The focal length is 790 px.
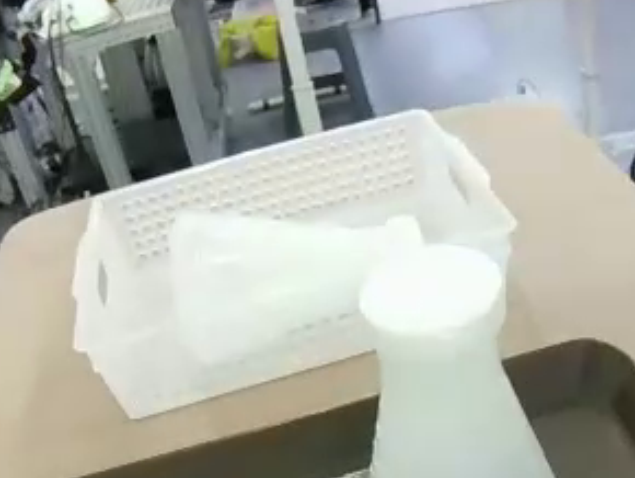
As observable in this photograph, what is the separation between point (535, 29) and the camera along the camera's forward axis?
3739 millimetres

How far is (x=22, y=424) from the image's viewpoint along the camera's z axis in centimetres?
53.8

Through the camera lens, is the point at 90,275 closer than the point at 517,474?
No

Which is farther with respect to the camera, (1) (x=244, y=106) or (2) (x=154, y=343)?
(1) (x=244, y=106)

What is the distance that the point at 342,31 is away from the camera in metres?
2.745

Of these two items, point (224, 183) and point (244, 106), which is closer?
point (224, 183)

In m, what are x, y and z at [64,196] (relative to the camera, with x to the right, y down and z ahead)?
(-0.836, -0.153, 2.542)

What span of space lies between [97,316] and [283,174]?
0.203m

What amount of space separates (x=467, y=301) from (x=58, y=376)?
411 millimetres

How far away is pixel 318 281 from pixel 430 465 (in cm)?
22.0

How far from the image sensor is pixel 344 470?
431 mm

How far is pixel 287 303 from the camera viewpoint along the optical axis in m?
0.484

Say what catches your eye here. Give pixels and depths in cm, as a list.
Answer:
- upright flask (458, 468): 28.0 cm

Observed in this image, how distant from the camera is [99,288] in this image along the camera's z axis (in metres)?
0.541

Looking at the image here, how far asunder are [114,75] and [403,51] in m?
1.556

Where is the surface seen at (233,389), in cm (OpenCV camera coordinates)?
(-5.7, 9.8, 51.7)

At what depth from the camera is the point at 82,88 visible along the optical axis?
2.245 metres

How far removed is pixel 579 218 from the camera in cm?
61.2
